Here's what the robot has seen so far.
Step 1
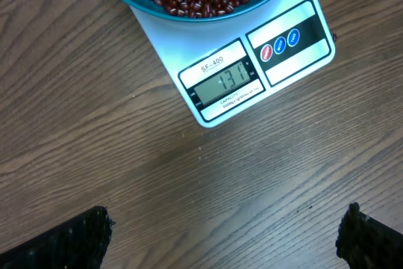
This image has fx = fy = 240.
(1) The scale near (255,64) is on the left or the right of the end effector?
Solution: right
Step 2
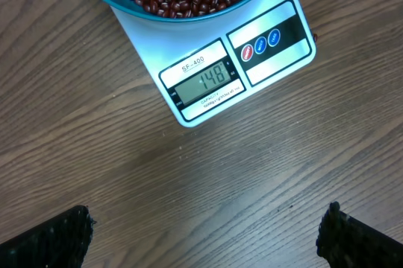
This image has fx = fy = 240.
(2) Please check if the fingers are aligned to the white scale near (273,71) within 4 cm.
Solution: no
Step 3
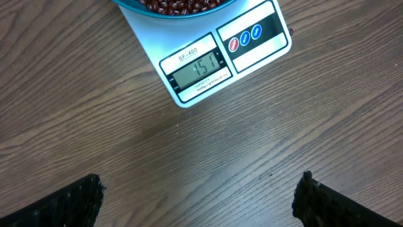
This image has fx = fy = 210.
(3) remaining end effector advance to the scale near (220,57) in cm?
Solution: 16.7
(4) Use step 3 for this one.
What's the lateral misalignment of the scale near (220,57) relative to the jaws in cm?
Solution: 2.0 to the right
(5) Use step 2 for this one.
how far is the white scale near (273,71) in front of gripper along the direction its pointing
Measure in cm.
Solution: 17.0
